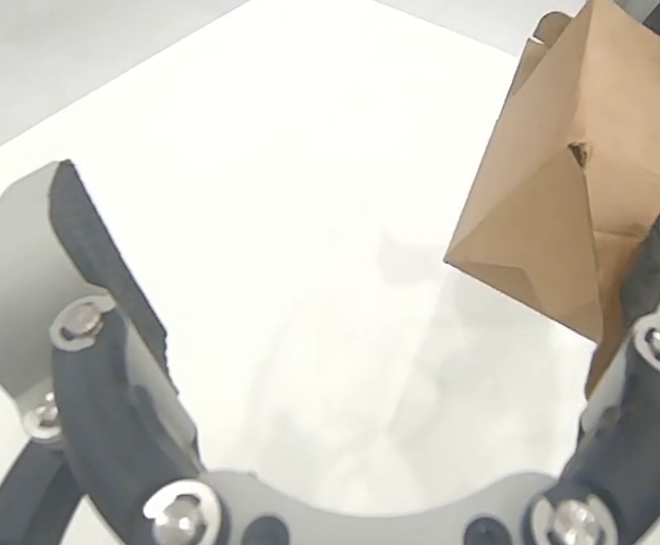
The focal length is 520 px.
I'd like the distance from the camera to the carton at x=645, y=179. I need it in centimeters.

11.7 centimeters.

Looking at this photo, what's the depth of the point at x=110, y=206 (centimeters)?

41.5 centimeters.

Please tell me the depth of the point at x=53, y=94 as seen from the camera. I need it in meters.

1.435 meters.

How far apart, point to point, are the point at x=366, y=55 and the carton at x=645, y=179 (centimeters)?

55.8 centimeters.

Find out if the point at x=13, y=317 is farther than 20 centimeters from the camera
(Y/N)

N.

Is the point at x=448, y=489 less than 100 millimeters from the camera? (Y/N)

N.

